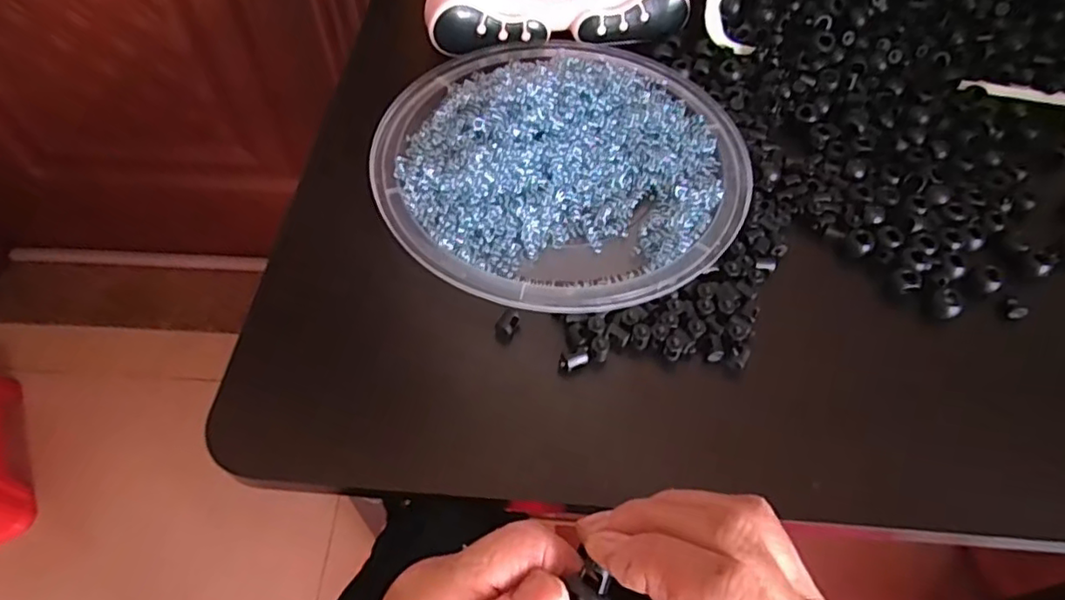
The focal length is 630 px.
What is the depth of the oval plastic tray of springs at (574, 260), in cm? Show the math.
Edge pixels: (370, 178), (752, 178)
Real size ≈ 24.1 cm
Apparent size = 752 − 370 = 382 px
Distance from the camera = focal length × real size ÷ apparent size = 630 × 24.1 ÷ 382 = 39.7 cm
